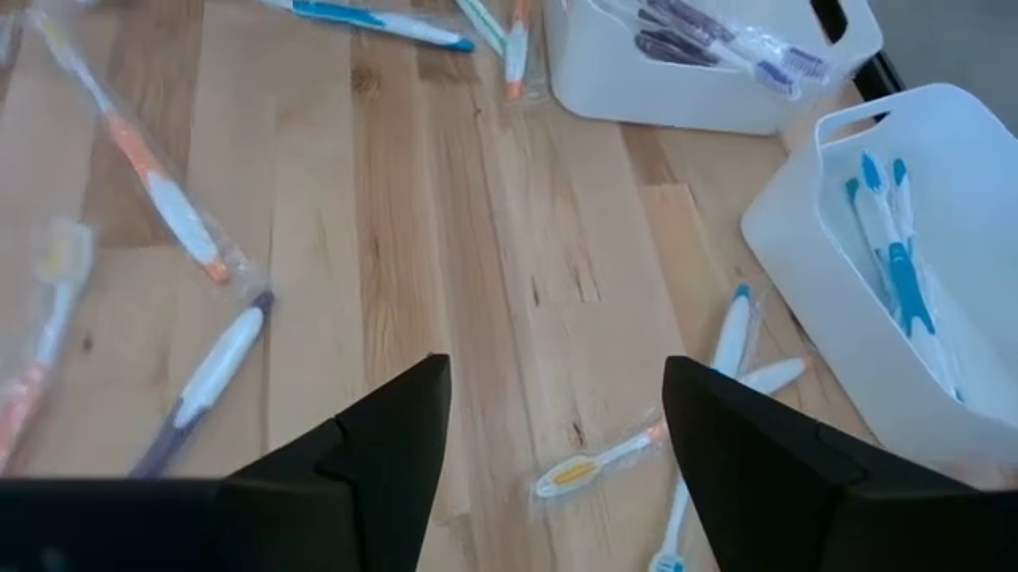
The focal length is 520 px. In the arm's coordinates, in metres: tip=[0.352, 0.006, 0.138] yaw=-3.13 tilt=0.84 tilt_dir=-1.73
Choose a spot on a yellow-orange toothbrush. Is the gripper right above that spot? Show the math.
Yellow-orange toothbrush: at (597, 463)
Going straight down, the gripper lands at: (467, 469)
Error right in the image ≈ 0.064 m
Error up in the image ≈ 0.004 m
Image right, in the arm's axes = (cos(yaw), sin(yaw)) = (cos(-3.13), sin(-3.13)) = (-1.000, -0.012)
Image up, in the arm's axes = (-sin(yaw), cos(yaw)) = (0.012, -1.000)
Move = error right × image right + error up × image up = 0.064 × (-1.000, -0.012) + 0.004 × (0.012, -1.000) = (-0.064, -0.005) m
New position = tip + move = (0.352, 0.006) + (-0.064, -0.005) = (0.288, 0.001) m
Length of the move = √((-0.064)² + (-0.005)²) = 0.064 m
Lined up (within 0.02 m)? 0.064 ≥ 0.02, so no
